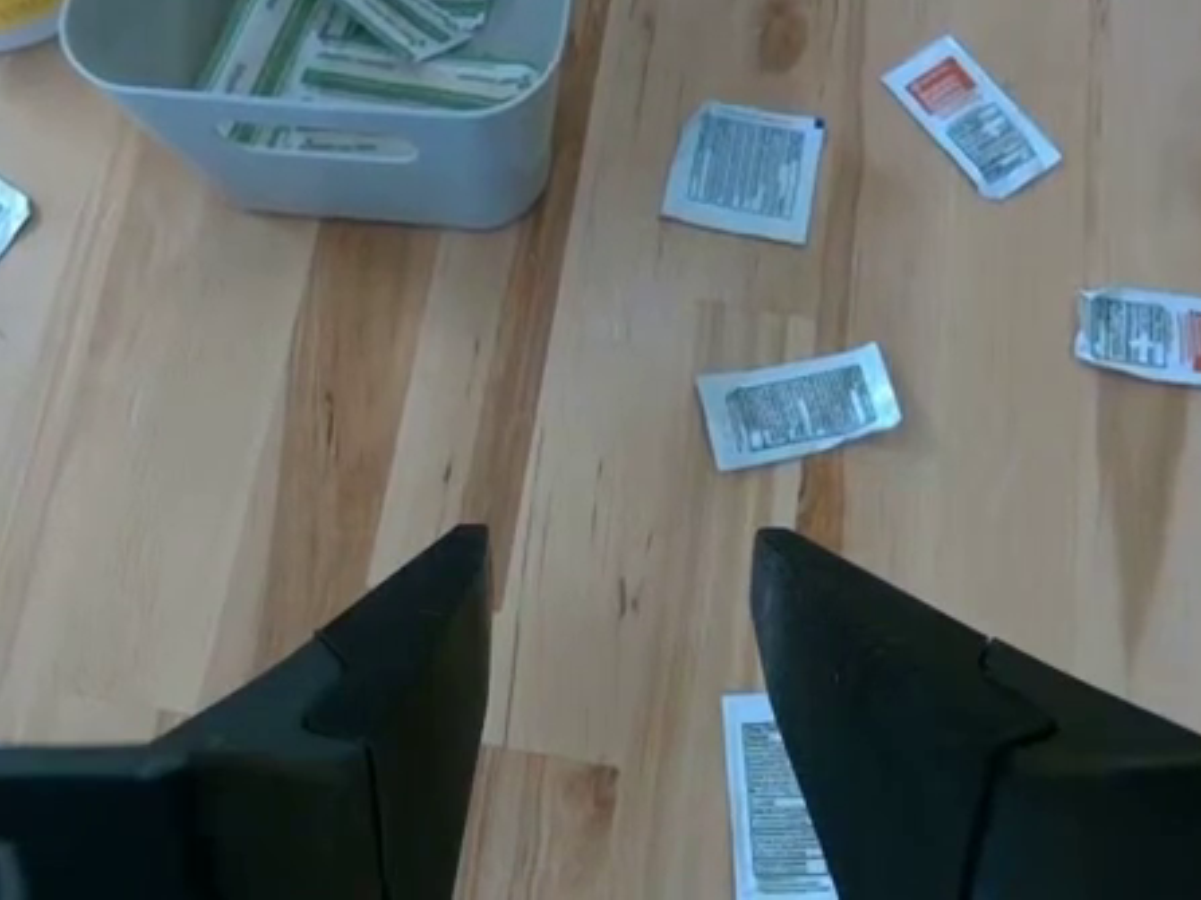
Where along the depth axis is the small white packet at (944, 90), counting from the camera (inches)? roughly 12 inches
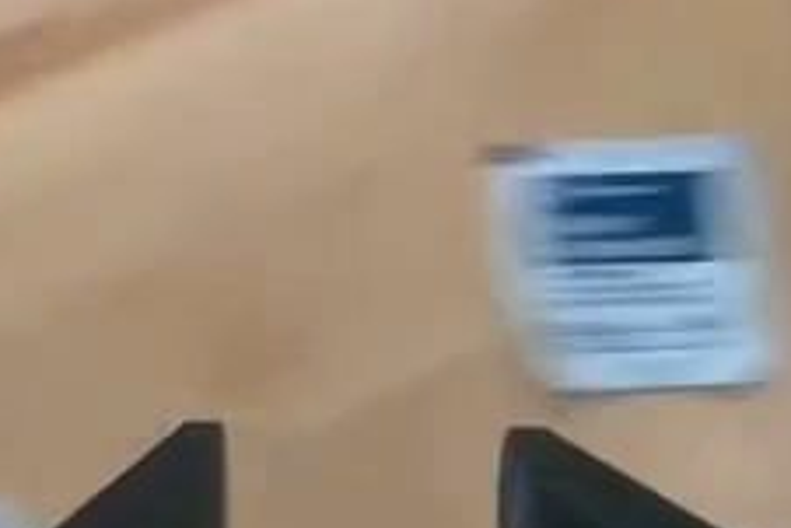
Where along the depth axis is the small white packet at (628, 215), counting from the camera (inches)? roughly 9 inches
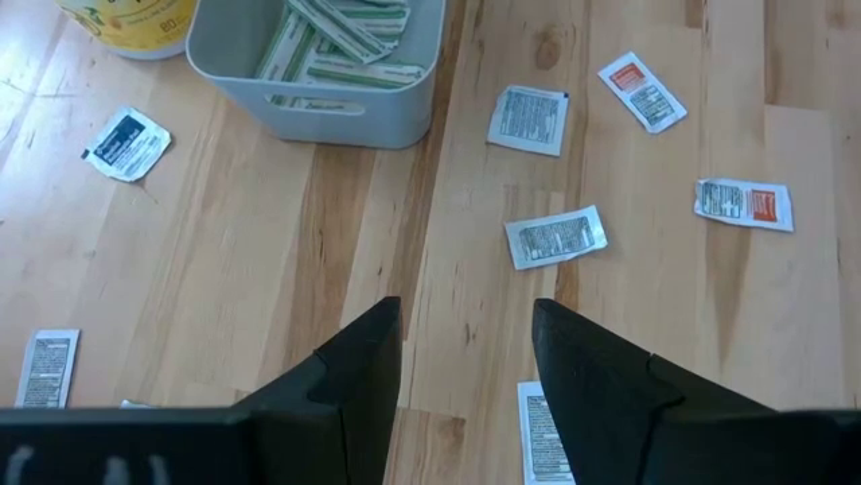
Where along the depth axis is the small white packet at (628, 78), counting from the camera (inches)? roughly 12 inches
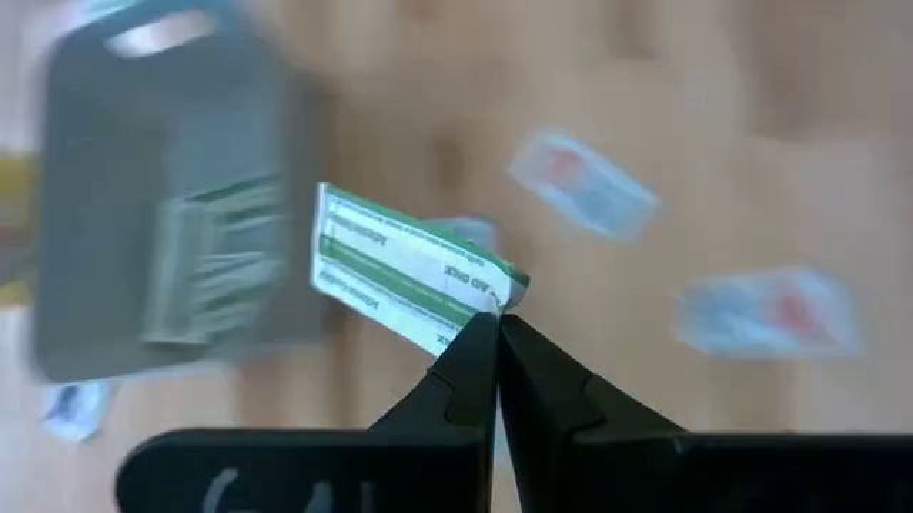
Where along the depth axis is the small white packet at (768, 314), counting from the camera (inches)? roughly 8 inches
